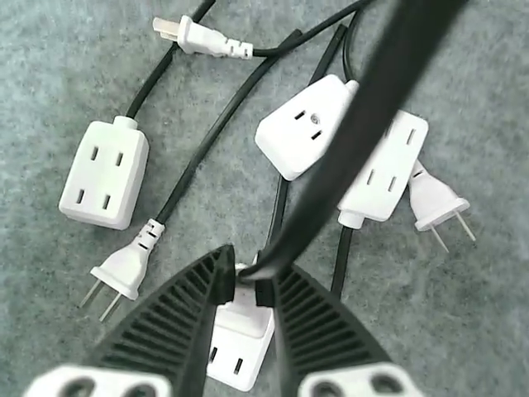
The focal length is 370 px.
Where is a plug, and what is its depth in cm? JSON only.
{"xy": [121, 272], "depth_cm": 18.0}
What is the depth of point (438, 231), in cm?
18.4
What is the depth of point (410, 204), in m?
0.184
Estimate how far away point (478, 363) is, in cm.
17.2
